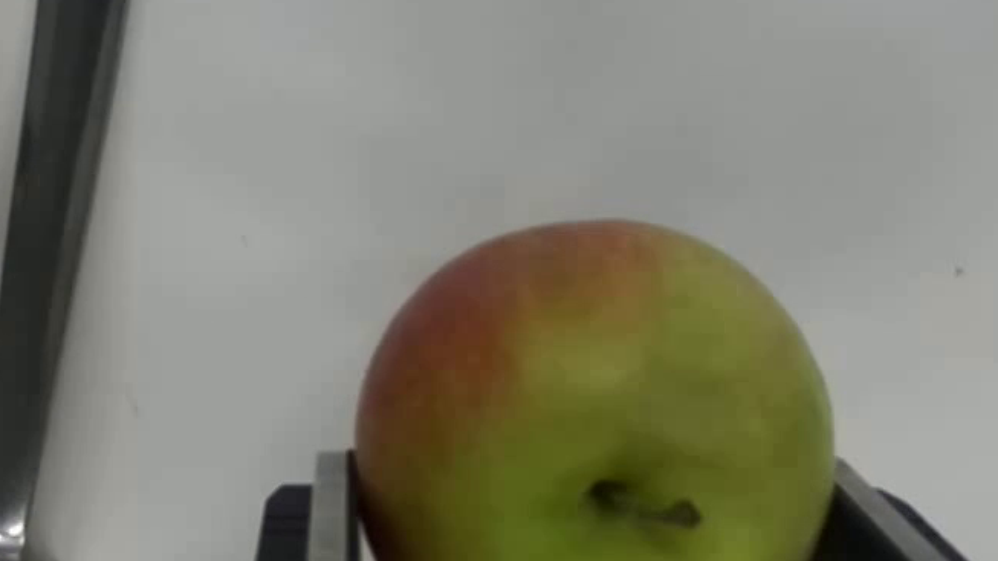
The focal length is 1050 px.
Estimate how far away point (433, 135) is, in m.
0.191
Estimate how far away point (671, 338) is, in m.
0.133
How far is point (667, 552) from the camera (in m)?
0.136
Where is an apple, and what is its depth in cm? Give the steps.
Pixel: (596, 402)
Edges: (356, 459), (832, 459)
Apparent size = 832 - 356 = 476 px
True size ≈ 6.5 cm
Distance = focal length * true size / apparent size = 1050 * 6.5 / 476 = 14.3 cm
